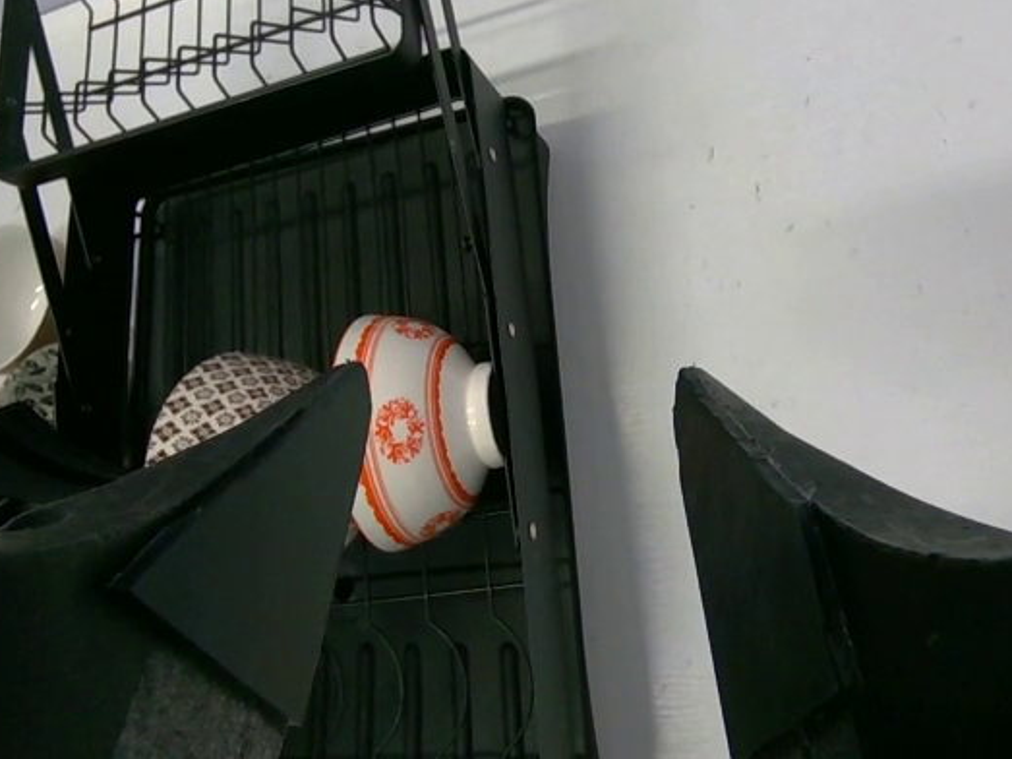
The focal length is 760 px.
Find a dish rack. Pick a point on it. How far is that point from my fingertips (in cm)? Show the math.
Where the fingertips would meet: at (515, 385), depth ≈ 14.9 cm
Dish rack: at (264, 115), depth ≈ 41.6 cm
Forward = object depth - fingertip depth = 41.6 - 14.9 = 26.7 cm
Right of the fingertips ≈ -14.8 cm
Down from the fingertips ≈ -11.4 cm
Distance = sqrt(forward^2 + right^2 + down^2) = sqrt(26.7^2 + (-14.8)^2 + (-11.4)^2) = 32.6 cm
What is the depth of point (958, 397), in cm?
38.1
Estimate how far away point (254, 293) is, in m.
0.506
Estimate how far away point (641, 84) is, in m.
0.481
